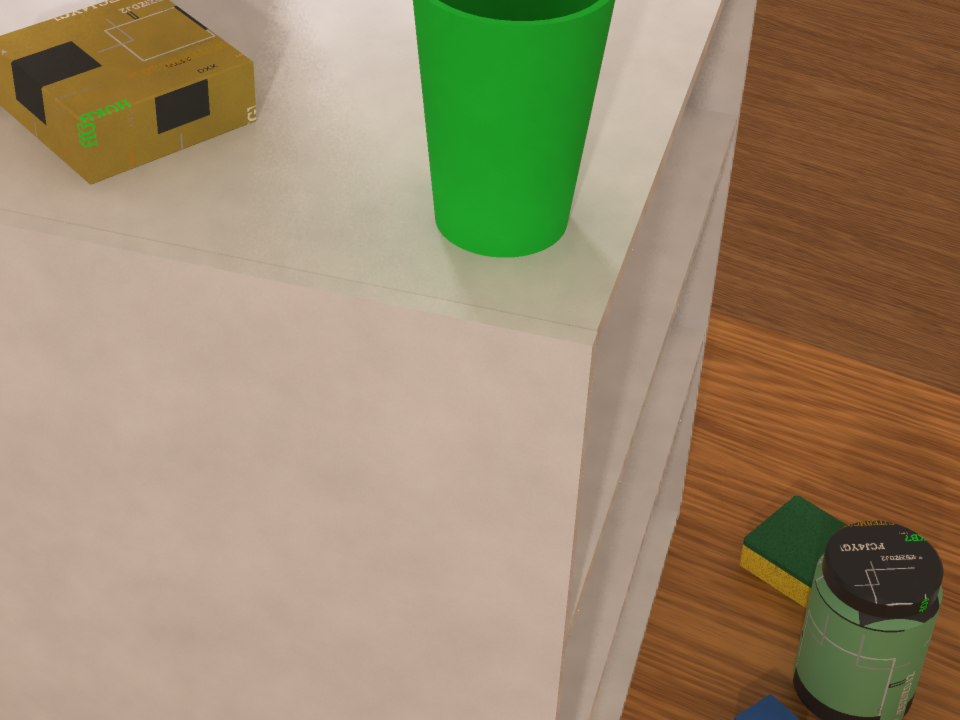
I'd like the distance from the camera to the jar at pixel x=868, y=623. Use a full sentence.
Along the camera's viewing axis, the jar at pixel x=868, y=623 is 41.6 in out.
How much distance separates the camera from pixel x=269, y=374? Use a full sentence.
Seen from the camera, pixel x=269, y=374 lies at a depth of 26.7 in.
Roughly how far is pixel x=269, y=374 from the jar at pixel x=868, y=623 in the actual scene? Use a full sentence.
Measured point to point, pixel x=269, y=374 and the jar at pixel x=868, y=623 are 20.0 in apart.
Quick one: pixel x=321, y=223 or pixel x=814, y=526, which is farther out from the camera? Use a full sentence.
Comparing how far pixel x=814, y=526 and pixel x=321, y=223 are from the camera, the farther is pixel x=814, y=526.
